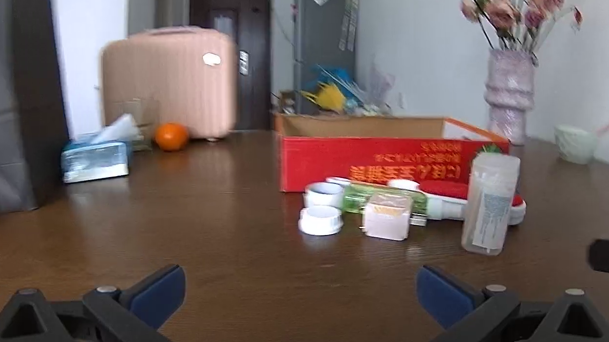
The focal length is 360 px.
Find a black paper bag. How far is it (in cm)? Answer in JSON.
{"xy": [5, 86], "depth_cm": 31.6}
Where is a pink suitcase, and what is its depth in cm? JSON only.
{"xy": [171, 81], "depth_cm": 68.8}
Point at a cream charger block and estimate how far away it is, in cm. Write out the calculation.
Pixel: (387, 222)
Edge pixels: (363, 212), (410, 219)
Size in the image = √((410 - 363)² + (219 - 212)²) = 48 px
True size ≈ 4.4 cm
Distance from the camera = focal length × true size / size in the image = 360 × 4.4 / 48 = 33.0 cm
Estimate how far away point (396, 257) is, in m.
0.293
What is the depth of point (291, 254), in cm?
29.9
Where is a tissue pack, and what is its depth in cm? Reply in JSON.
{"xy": [96, 158], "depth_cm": 48.0}
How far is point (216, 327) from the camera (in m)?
0.208
